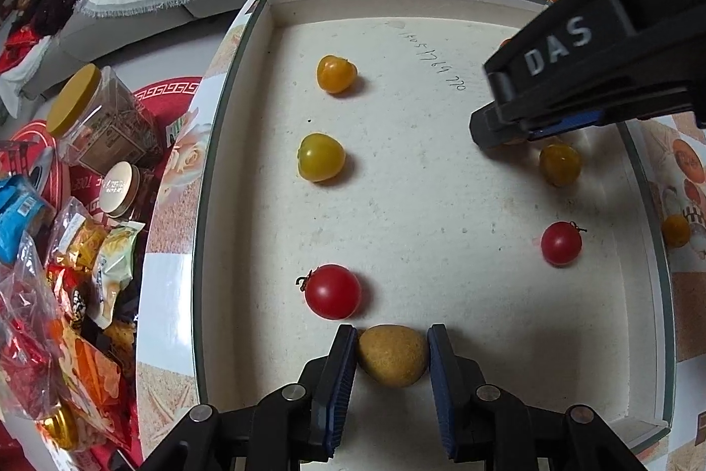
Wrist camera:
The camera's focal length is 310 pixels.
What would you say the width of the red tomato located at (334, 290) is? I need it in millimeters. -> About 22 mm, judging by the image.
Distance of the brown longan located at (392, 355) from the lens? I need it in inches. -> It's about 4.2 in away.
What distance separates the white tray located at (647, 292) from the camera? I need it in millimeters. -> 120 mm from the camera.
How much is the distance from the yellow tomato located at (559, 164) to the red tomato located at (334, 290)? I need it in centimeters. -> They're about 12.0 cm apart.
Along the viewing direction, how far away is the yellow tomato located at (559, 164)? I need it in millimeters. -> About 133 mm.
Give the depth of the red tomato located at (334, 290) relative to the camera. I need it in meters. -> The depth is 0.114 m.
